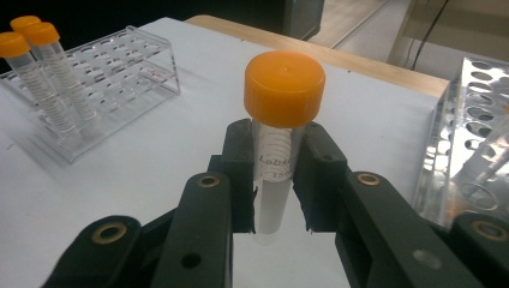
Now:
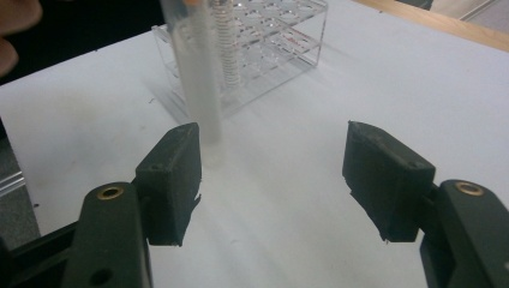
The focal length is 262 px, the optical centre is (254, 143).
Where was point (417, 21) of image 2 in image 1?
[273, 45]
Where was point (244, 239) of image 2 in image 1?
hidden
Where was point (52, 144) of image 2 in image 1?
out of view
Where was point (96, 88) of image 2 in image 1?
out of view
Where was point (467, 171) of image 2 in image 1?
hidden
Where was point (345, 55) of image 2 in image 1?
[206, 80]
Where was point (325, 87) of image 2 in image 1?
[186, 110]
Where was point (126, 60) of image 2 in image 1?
out of view
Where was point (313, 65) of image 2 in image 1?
[177, 92]
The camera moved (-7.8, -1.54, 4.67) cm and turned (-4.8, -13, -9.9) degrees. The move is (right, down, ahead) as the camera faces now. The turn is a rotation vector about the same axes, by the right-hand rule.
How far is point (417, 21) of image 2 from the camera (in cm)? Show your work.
Same point in image 1: (273, 45)
Lens distortion: small
Corrected for the turn = (273, 45) rotated by (4.8, 13, 9.9) degrees = (357, 24)
Shift in x = 357 - 417 = -60 px
Pixels from centre = 357 - 254 = 103 px
Depth = (focal length * move right - pixels from centre * move ahead) / shift = (262 * (-7.8) - 103 * 4.67) / (-60) = (-2043.6 - 481.01) / (-60) = -2524.61 / (-60) = 42.1 cm
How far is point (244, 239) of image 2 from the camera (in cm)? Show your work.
Same point in image 1: hidden, so can't triangulate
Estimated depth ≈ 18.4 cm
